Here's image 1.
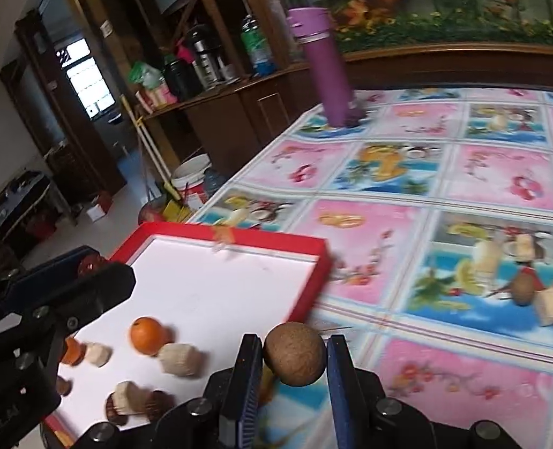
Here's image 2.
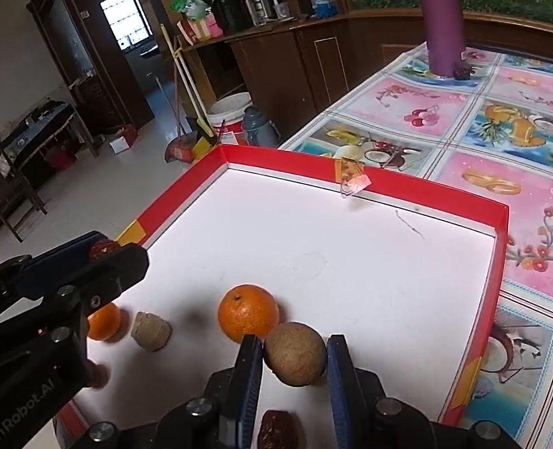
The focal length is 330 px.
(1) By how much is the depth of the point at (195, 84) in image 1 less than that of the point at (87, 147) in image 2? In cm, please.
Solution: 167cm
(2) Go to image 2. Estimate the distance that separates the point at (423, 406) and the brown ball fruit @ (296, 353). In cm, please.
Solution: 8cm
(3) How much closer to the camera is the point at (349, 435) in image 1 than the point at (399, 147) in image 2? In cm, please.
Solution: 24cm
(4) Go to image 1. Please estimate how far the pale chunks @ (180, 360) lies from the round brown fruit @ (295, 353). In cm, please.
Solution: 15cm
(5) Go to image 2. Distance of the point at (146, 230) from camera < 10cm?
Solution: no
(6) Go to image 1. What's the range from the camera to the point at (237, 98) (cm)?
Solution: 145cm
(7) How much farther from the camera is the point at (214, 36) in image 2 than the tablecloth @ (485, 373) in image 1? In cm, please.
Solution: 140cm
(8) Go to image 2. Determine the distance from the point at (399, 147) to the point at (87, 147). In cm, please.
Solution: 393cm
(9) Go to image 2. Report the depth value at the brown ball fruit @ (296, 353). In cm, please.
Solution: 11cm
